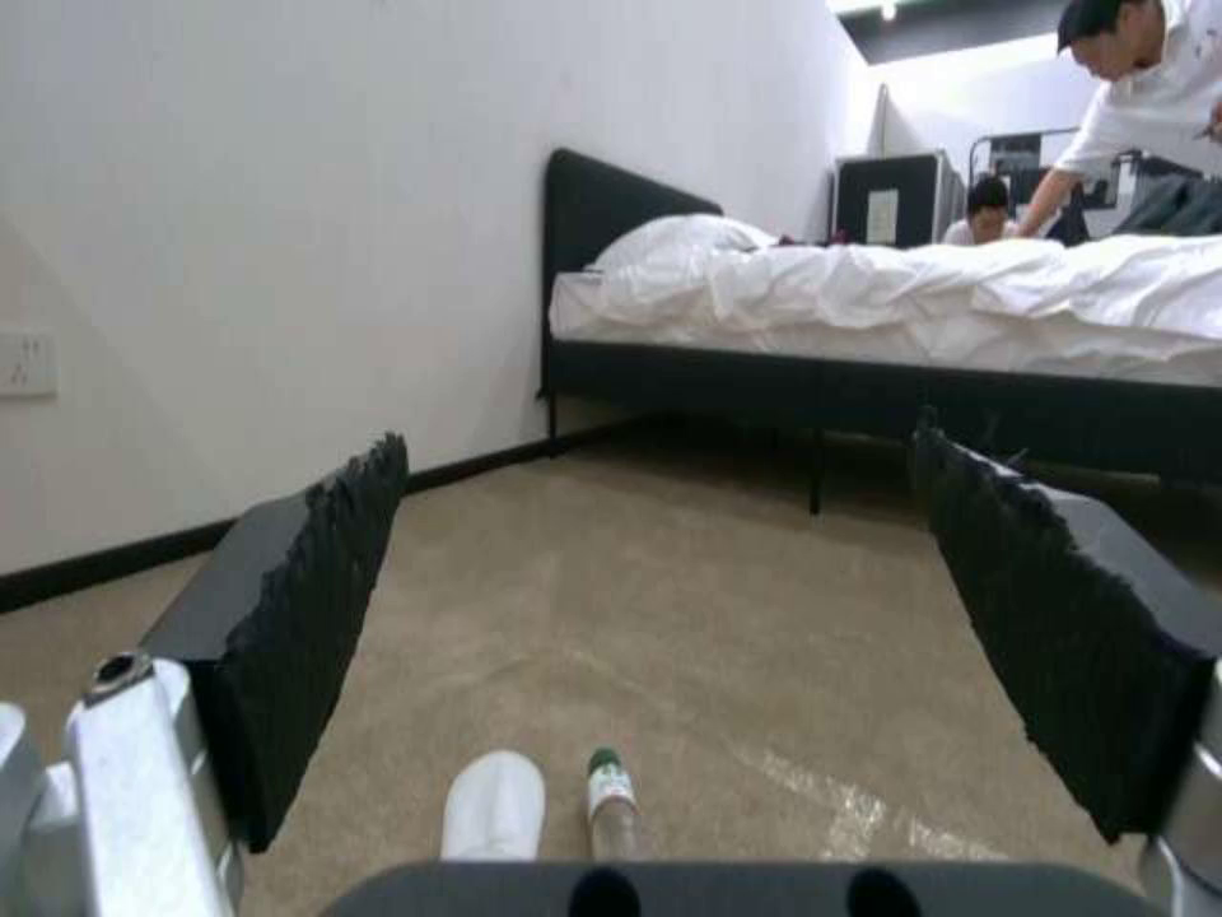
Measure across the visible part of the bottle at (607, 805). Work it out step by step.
Physical span ≈ 5.1 cm
Opposite edges: (588, 807), (636, 802)
Span in pixels = √((636 - 588)² + (807 - 802)²) = 48 px
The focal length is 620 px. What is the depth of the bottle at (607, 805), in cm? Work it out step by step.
Depth = focal length · physical span / span in pixels = 620 · 5.1 / 48 = 65.9 cm
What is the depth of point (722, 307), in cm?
185.7
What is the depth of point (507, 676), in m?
0.97
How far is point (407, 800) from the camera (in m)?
0.73
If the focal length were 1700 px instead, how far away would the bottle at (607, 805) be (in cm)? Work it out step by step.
Depth = focal length · physical span / span in pixels = 1700 · 5.1 / 48 = 180.6 cm
